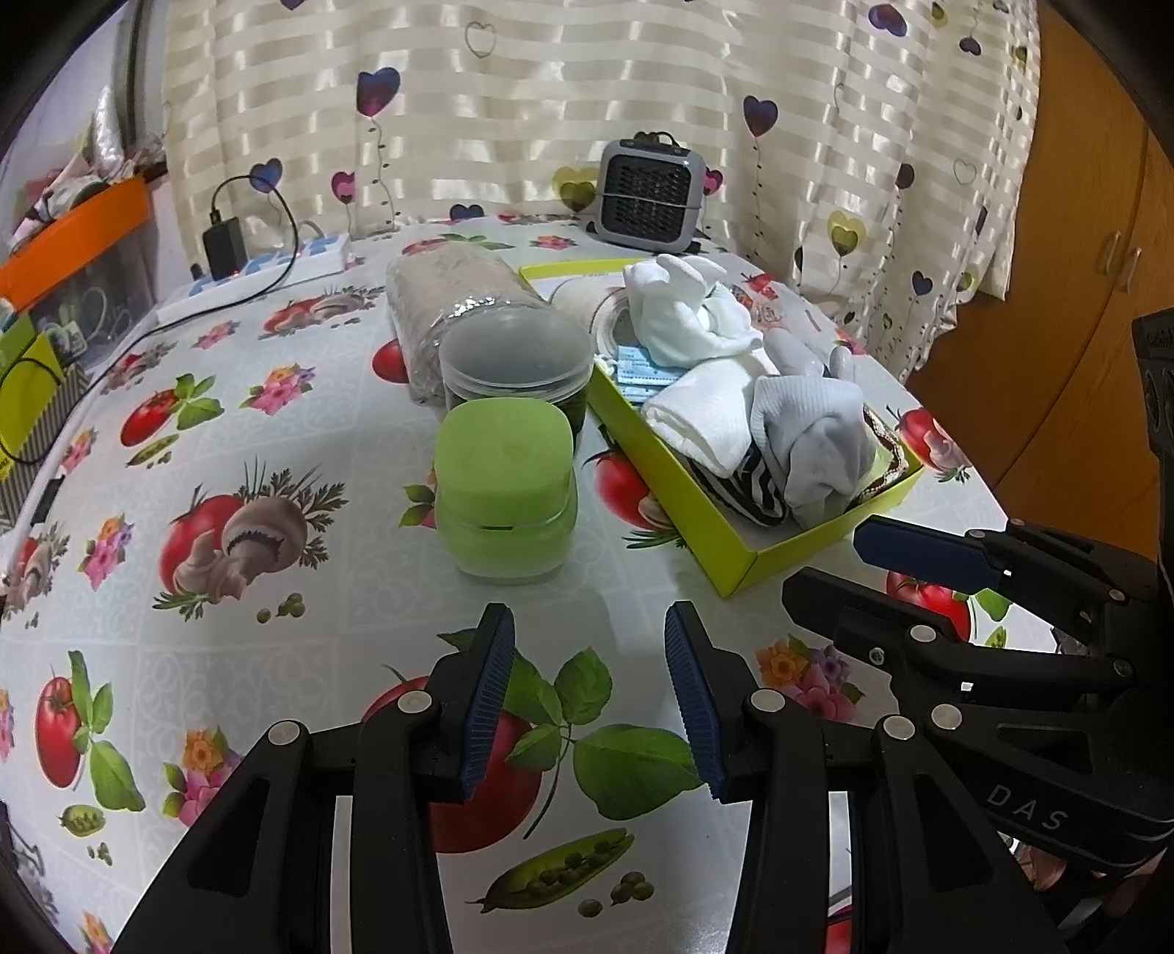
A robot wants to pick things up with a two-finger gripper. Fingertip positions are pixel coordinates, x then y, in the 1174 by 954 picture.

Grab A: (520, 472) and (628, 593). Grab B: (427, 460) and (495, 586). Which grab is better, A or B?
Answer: B

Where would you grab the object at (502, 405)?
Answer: [[409, 506], [600, 495]]

